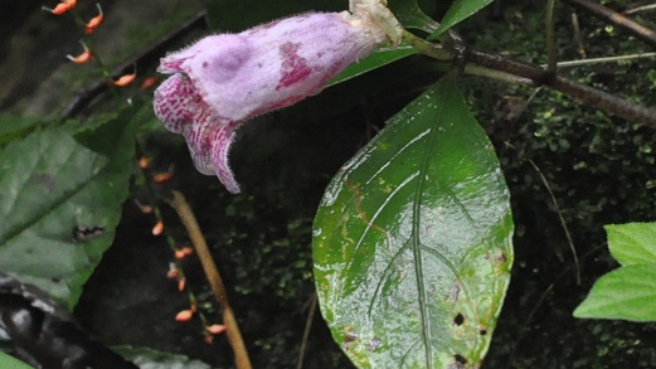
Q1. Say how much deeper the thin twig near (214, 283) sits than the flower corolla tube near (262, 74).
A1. 0.041 meters

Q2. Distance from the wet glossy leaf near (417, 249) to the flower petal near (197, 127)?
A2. 0.040 meters

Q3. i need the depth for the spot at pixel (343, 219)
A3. 0.229 meters

